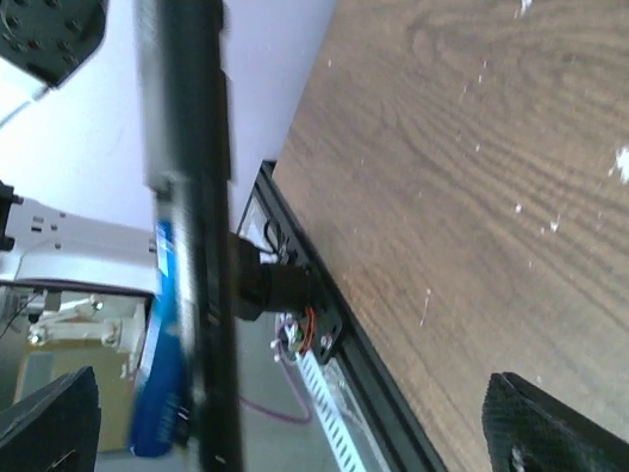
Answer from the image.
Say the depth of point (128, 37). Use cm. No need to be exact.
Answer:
The range from the camera to point (128, 37) is 63 centimeters.
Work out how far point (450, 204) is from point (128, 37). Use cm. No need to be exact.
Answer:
The segment joining point (450, 204) and point (128, 37) has a length of 50 centimeters.
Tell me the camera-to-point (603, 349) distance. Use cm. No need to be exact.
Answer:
The z-distance from the camera to point (603, 349) is 28 centimeters.
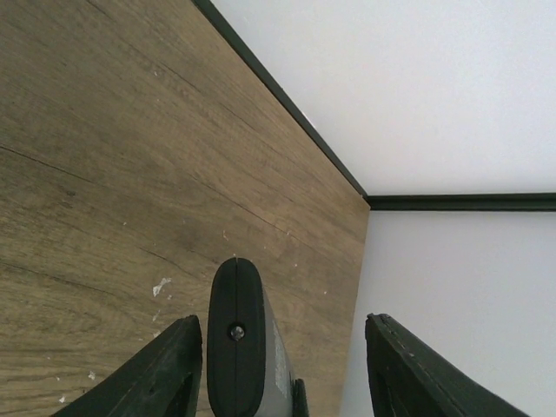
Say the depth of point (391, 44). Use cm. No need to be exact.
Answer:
The range from the camera to point (391, 44) is 40 centimeters.
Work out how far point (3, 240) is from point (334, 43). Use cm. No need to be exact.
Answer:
The segment joining point (3, 240) and point (334, 43) has a length of 39 centimeters.
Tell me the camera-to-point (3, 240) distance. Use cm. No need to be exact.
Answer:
The z-distance from the camera to point (3, 240) is 22 centimeters.
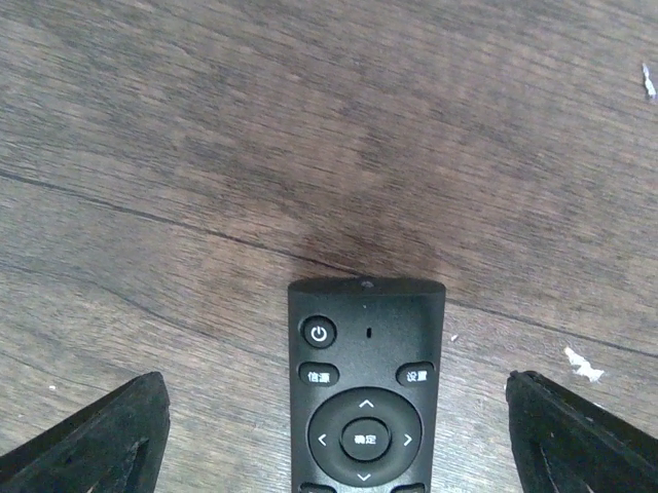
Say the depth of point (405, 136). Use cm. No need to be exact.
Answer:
The range from the camera to point (405, 136) is 10 centimeters.
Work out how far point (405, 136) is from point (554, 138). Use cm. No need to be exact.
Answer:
The segment joining point (405, 136) and point (554, 138) has a length of 4 centimeters.
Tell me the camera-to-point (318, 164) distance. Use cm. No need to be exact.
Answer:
The z-distance from the camera to point (318, 164) is 10 centimeters.
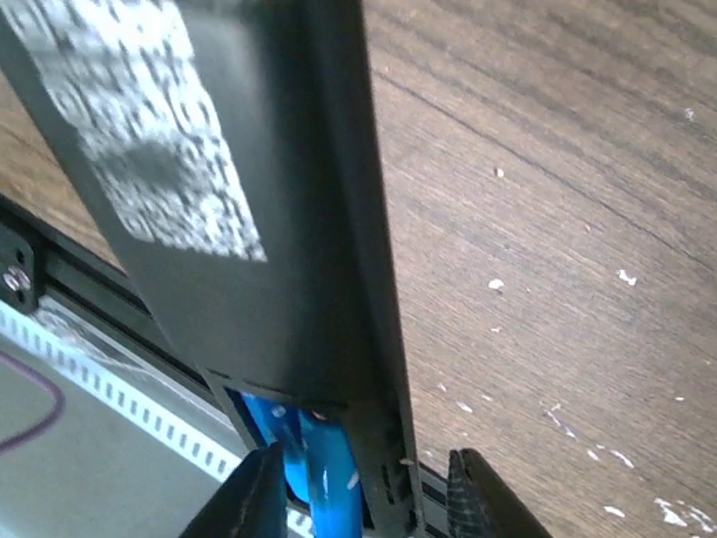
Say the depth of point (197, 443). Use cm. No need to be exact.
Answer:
The range from the camera to point (197, 443) is 38 centimeters.
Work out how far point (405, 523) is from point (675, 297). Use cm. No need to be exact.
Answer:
The segment joining point (405, 523) and point (675, 297) has a length of 15 centimeters.
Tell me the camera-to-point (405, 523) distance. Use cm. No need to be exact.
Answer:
The z-distance from the camera to point (405, 523) is 11 centimeters.
